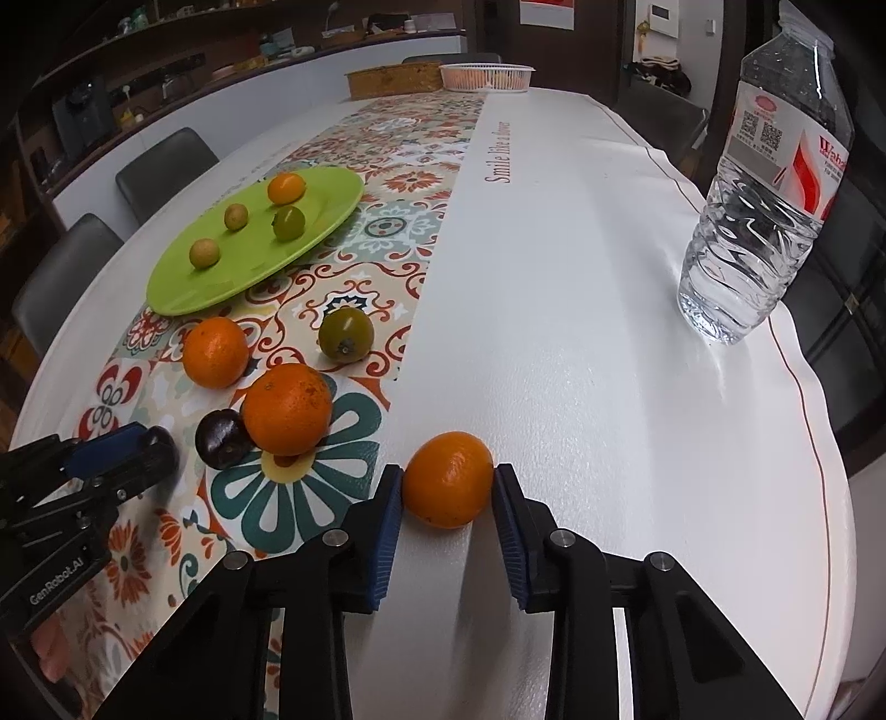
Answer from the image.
farther item, the patterned runner vs the green tomato at [346, 338]: patterned runner
the small orange at [447, 478] z-depth (centimeters): 10
3D dist the small orange at [447, 478] to the green tomato at [346, 338] (centimeters): 8
the small orange at [447, 478] aperture needed (centimeters): 3
